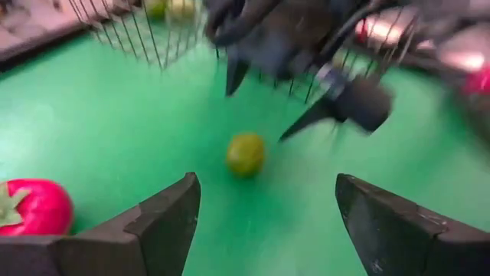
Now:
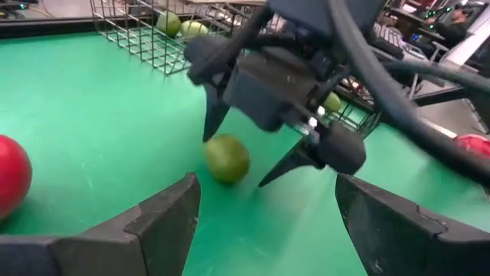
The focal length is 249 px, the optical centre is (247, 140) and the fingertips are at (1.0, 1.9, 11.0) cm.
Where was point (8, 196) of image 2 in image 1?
[62, 222]
